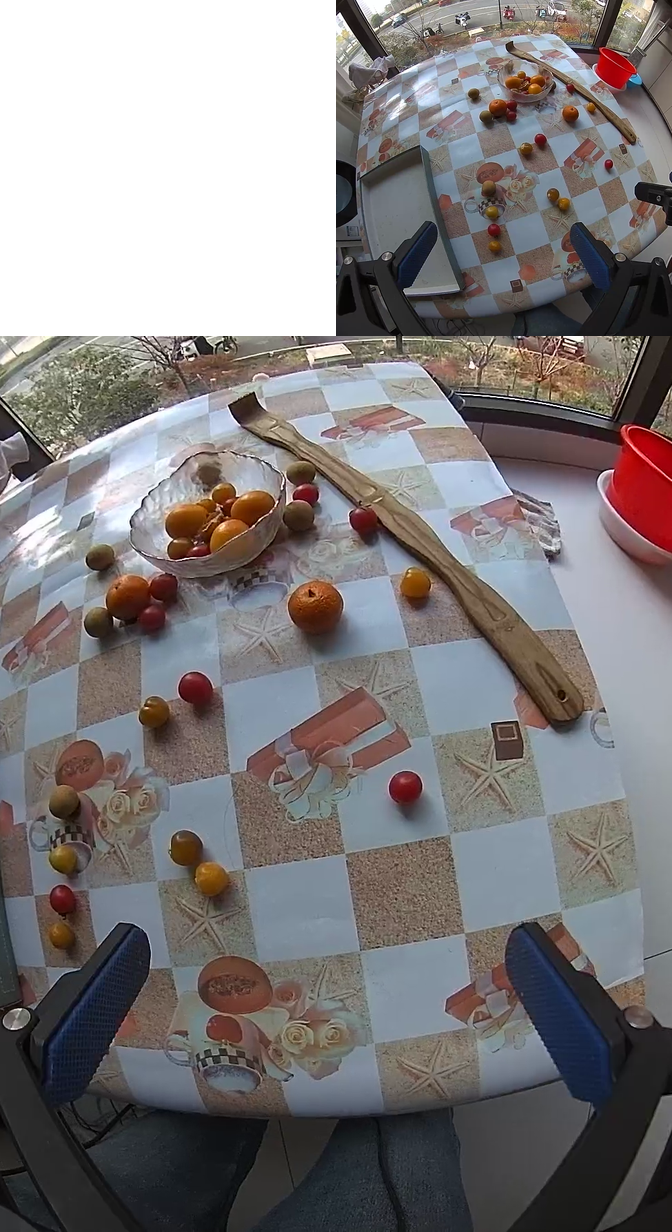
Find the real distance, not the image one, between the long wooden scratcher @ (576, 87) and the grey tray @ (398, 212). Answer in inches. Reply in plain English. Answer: ~20.5 inches
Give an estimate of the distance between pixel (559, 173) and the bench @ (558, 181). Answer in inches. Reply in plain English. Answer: Close to 0.6 inches.
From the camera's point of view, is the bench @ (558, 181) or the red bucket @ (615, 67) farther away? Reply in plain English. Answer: The more distant is the red bucket.
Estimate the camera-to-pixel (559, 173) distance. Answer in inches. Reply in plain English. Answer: 11.5 inches or so.
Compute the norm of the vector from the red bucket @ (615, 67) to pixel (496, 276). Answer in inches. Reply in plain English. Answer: Close to 52.9 inches.
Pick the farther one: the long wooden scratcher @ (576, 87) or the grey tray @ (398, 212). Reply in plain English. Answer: It's the long wooden scratcher.
